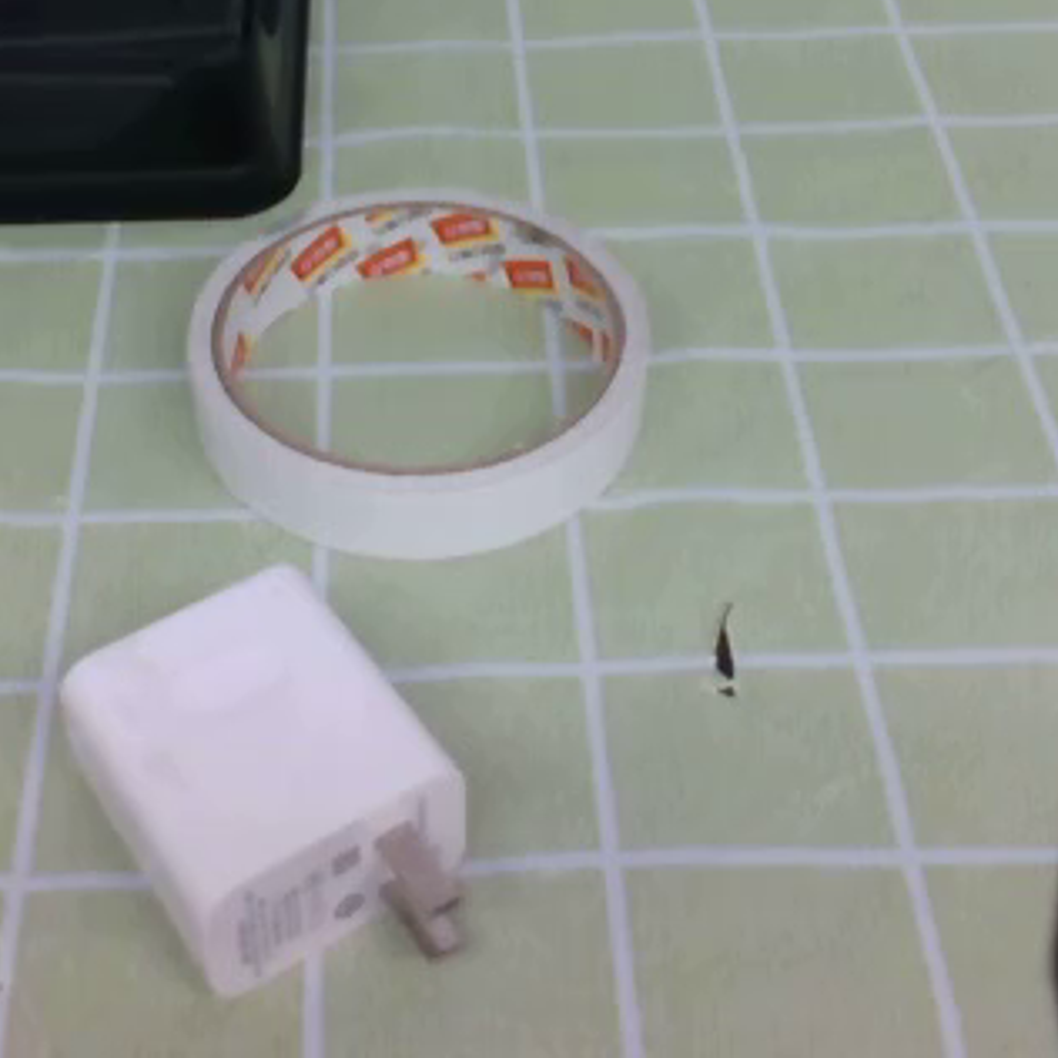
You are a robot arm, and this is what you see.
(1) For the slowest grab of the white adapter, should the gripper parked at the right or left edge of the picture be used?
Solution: Right
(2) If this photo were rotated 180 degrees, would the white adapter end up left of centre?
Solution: No
